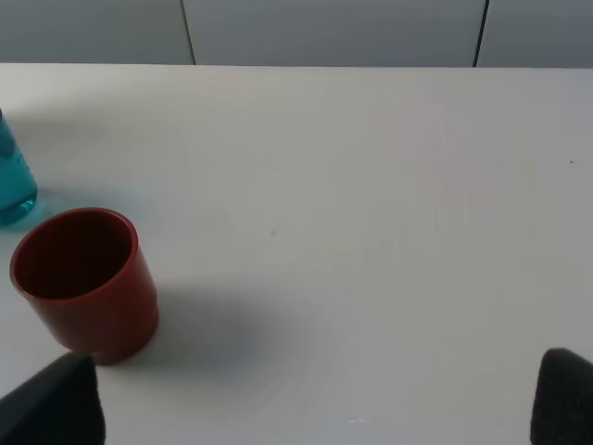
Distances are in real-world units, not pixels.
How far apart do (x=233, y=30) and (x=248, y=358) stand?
0.429 metres

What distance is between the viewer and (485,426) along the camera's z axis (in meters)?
0.300

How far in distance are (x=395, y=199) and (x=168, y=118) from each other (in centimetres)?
21.9

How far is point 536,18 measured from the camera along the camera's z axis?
1.917 feet

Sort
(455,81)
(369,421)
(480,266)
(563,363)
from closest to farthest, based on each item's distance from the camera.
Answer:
1. (563,363)
2. (369,421)
3. (480,266)
4. (455,81)

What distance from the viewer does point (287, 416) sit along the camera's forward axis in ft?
1.009

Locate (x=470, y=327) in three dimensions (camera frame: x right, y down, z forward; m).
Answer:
(0.104, 0.063, 0.343)

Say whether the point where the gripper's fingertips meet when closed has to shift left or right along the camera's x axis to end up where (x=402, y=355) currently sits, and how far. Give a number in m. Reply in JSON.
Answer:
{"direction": "right", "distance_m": 0.058}

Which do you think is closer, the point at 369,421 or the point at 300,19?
the point at 369,421

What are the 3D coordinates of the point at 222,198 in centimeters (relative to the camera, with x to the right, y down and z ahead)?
(-5.8, -1.9, 43.0)

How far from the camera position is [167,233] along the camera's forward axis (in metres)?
0.407

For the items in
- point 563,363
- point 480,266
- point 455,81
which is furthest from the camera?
point 455,81

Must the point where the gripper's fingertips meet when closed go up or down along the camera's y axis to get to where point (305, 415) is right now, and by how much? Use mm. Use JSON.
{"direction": "down", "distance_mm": 74}

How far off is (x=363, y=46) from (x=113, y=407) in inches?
22.89

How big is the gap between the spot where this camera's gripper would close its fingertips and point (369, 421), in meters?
0.202

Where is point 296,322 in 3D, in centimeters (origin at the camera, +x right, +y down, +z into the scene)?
(-0.1, 6.1, 35.0)

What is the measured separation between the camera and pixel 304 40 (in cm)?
63.8

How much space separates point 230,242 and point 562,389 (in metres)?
0.314

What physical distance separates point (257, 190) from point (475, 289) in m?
0.176

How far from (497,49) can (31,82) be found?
0.478m

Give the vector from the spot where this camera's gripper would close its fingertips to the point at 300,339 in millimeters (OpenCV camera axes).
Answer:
(-1, 40, 221)

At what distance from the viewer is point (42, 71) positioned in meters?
0.561

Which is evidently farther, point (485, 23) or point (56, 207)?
point (485, 23)

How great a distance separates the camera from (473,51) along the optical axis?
2.043ft

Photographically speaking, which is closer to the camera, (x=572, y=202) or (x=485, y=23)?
(x=572, y=202)

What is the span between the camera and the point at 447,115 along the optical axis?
0.490m

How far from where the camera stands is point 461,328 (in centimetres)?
34.2
